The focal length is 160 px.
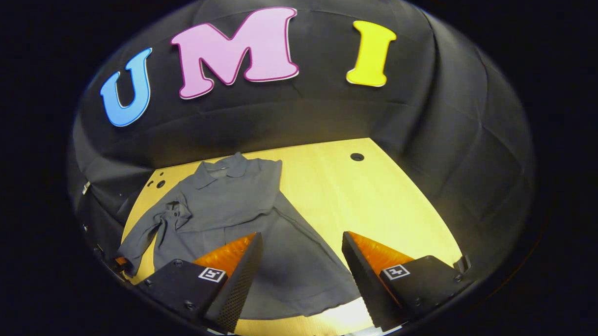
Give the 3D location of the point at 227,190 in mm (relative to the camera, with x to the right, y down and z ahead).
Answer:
(-234, 83, 472)

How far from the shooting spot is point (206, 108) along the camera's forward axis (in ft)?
1.321

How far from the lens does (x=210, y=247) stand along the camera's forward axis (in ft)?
0.986

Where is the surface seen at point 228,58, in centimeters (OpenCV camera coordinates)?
(-18.4, -32.6, 28.6)

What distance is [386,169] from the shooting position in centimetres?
51.8

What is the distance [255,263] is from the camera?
4.19 inches

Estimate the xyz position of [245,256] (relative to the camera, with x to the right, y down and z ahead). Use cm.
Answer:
(-3.9, 7.4, 9.4)

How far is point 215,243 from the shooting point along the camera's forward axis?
1.025ft

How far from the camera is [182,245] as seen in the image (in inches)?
11.57

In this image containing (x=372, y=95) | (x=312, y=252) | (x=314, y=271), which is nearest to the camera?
(x=314, y=271)

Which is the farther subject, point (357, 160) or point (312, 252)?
point (357, 160)

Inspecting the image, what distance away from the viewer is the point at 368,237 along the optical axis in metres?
0.323

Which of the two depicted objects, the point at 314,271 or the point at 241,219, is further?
the point at 241,219

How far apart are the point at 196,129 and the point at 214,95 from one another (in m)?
0.172

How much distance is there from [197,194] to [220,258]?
47.0 cm

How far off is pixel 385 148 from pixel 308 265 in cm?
70.9

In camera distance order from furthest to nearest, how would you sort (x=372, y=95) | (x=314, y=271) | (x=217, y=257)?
1. (x=372, y=95)
2. (x=314, y=271)
3. (x=217, y=257)

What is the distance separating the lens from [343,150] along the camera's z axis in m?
0.635

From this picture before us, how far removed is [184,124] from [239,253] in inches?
21.35

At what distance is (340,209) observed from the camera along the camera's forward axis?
406mm

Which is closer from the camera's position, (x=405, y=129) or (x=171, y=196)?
(x=171, y=196)

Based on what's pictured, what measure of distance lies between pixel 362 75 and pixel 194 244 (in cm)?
77.8

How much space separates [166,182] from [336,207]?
27.17 inches
